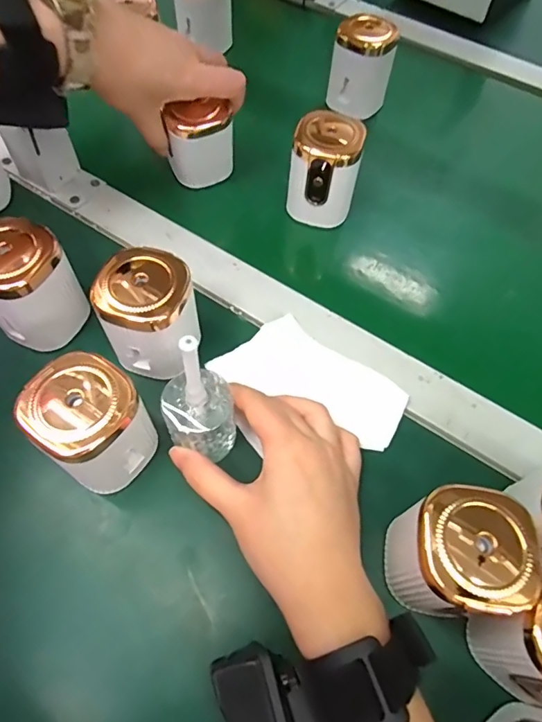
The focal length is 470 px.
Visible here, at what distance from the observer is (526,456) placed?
30.3 cm

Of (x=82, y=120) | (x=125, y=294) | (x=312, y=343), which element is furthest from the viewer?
(x=82, y=120)

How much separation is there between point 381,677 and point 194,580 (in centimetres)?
11.6

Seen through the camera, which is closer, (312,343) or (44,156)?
(312,343)

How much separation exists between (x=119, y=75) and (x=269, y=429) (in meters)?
0.249

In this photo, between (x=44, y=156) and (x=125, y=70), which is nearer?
(x=125, y=70)

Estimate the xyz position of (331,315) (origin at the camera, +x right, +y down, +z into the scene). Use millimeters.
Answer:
(46, -34, 356)

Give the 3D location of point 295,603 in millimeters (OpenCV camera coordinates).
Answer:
(12, 113, 220)

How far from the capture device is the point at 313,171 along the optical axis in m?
0.363

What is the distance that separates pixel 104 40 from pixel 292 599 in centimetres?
33.1

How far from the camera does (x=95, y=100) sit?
496 mm

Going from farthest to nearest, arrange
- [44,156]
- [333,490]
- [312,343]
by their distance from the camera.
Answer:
[44,156]
[312,343]
[333,490]

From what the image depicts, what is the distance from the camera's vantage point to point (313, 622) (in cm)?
21.3

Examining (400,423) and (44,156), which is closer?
(400,423)

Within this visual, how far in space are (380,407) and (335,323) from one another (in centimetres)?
7.3

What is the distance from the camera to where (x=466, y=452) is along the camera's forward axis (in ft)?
0.999

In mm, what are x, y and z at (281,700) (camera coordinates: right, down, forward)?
(5, 153, 211)

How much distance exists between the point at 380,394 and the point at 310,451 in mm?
94

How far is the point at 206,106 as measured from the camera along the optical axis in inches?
14.53

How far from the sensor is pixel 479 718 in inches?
9.46

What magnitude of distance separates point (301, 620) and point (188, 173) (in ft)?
1.189

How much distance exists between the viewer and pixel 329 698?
19.8cm

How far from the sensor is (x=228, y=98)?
362mm
